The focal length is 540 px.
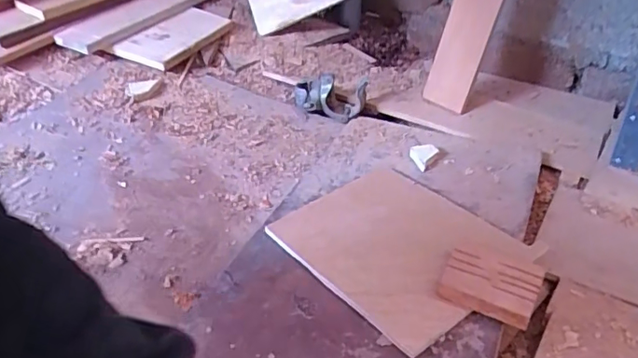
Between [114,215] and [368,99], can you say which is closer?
[114,215]

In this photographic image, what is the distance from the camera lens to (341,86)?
1.022 m

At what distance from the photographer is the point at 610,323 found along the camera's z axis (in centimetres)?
59.6

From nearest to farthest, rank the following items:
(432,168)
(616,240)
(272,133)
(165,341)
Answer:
(165,341) < (616,240) < (432,168) < (272,133)

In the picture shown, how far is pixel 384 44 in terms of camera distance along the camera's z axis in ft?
3.941

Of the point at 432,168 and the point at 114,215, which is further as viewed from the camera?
the point at 432,168

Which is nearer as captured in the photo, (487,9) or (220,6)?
(487,9)

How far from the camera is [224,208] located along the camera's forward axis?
2.487ft

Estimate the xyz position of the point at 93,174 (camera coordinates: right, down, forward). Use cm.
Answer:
(-34.3, -0.6, 81.9)

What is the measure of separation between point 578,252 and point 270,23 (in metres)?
0.786

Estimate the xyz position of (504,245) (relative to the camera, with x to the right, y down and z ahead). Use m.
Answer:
(0.229, 0.082, 0.664)

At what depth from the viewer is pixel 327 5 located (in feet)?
3.611

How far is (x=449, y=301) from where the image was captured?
584 mm

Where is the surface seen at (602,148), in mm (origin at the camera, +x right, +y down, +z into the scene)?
(473, -51, 898)

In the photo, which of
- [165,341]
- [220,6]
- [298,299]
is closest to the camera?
[165,341]

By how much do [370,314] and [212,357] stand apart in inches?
6.83

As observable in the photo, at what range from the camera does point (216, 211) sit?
2.468 feet

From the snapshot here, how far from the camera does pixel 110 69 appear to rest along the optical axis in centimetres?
106.4

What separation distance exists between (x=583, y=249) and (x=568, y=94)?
476 mm

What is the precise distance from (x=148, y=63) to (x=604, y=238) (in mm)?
844

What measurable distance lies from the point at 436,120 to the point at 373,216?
0.335 metres

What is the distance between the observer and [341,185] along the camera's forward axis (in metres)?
0.793

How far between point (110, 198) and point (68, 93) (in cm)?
33.7
